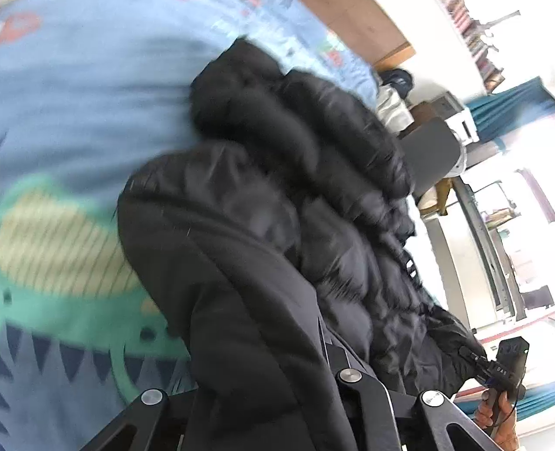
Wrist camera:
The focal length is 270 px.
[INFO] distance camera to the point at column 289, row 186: 12.2 inches.
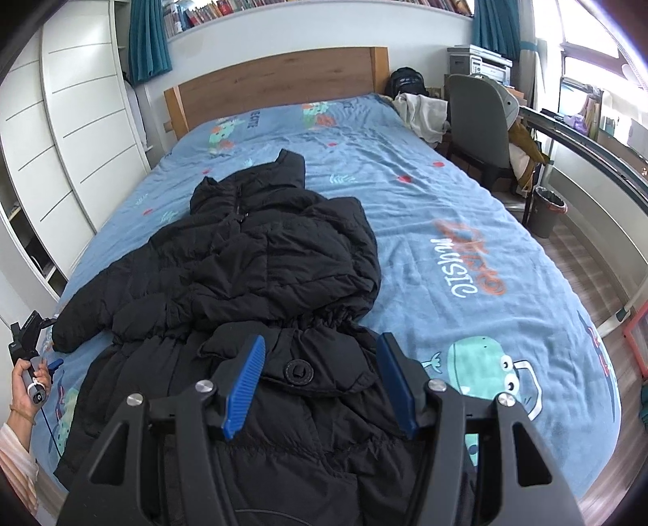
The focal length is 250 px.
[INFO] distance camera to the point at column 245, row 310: 12.0 inches.
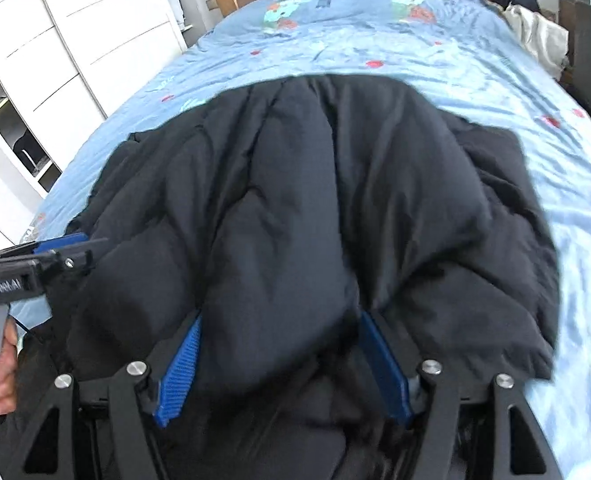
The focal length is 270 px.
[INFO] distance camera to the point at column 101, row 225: 6.7 inches.
